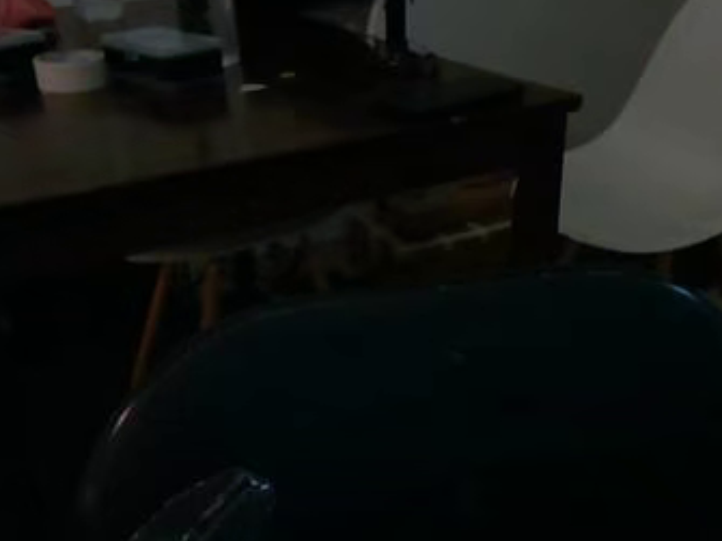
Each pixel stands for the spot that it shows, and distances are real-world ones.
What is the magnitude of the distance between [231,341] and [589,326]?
202mm

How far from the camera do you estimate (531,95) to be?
98.1 centimetres

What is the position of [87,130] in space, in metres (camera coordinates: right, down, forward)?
(-0.265, -0.135, 0.903)

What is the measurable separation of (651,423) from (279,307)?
0.226 metres

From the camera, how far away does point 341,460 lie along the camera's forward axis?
46.9cm

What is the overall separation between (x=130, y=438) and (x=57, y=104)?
0.631 metres

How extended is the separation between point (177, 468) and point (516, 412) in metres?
0.186

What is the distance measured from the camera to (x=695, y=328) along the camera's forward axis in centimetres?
50.7

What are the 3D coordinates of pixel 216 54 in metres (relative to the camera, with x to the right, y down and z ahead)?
(-0.166, -0.249, 1.075)

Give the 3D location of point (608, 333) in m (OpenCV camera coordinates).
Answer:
(0.144, 0.036, 0.500)

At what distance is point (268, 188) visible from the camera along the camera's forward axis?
0.840 meters

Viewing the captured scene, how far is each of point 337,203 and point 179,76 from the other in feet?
0.961

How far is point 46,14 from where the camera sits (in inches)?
53.29

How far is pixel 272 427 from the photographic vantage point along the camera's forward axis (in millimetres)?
462

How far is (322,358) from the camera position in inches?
18.60

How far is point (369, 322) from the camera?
19.00 inches

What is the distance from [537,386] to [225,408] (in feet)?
0.569

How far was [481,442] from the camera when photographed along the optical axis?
0.485 m
